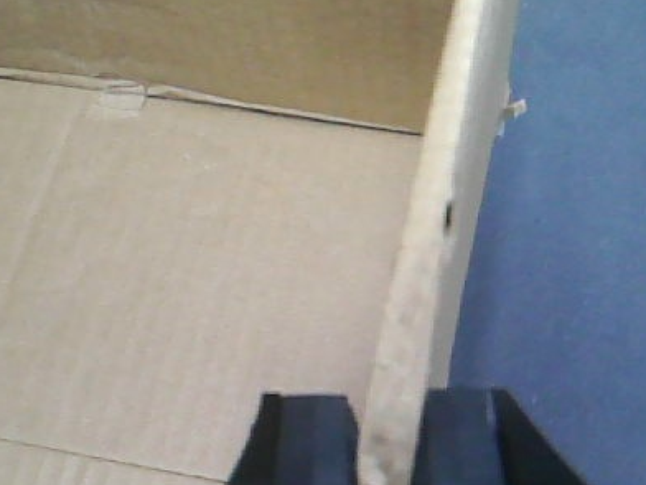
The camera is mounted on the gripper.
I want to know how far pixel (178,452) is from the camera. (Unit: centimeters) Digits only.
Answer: 29.5
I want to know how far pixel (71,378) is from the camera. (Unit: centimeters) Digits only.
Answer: 31.0
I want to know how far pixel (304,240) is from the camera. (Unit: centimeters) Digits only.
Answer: 32.7
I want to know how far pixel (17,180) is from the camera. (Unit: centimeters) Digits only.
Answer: 34.6
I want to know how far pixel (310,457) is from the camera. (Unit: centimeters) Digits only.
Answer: 9.4
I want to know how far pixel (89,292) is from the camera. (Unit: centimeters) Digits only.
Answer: 32.3
